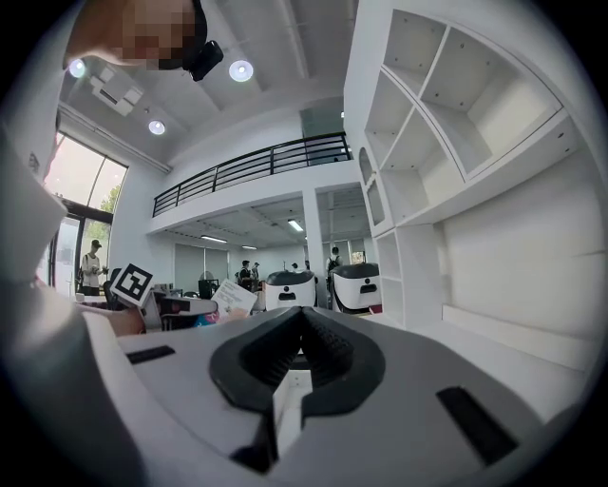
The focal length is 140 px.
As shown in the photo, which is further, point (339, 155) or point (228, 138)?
point (228, 138)

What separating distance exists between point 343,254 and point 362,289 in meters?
3.883

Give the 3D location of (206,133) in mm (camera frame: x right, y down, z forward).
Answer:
(-2749, -2968, 3032)

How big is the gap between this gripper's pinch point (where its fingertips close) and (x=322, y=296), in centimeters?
203.2

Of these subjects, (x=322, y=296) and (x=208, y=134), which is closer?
(x=322, y=296)

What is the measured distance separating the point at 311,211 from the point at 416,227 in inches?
66.53

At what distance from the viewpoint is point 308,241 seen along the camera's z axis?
84.24 inches

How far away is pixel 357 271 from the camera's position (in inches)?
51.55

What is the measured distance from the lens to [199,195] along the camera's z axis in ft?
9.838

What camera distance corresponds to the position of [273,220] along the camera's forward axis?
377.3 centimetres

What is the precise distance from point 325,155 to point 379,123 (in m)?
2.040

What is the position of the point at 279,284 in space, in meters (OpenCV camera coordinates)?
(-0.237, 0.448, 1.348)

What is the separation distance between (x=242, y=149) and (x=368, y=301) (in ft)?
12.402

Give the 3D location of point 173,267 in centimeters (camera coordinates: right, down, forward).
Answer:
(-449.5, 99.4, 386.9)

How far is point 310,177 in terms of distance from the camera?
7.357ft

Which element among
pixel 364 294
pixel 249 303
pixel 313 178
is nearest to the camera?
pixel 249 303

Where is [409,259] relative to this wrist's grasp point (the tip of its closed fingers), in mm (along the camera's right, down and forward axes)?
(500, 42, 470)

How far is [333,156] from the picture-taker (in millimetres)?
2448

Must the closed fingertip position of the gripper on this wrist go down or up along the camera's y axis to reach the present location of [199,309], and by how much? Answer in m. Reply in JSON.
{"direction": "down", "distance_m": 0.079}

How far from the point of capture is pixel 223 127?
296.2cm

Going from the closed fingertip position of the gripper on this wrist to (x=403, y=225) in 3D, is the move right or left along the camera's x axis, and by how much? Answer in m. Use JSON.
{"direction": "right", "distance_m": 0.463}

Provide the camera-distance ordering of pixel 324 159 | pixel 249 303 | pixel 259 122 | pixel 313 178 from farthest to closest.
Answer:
pixel 259 122
pixel 324 159
pixel 313 178
pixel 249 303

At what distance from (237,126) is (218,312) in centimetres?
443.1

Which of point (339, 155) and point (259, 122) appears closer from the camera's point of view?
point (339, 155)

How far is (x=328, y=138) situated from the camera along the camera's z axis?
2518 millimetres

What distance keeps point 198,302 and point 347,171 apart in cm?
242.8

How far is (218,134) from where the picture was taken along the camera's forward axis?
10.214 ft
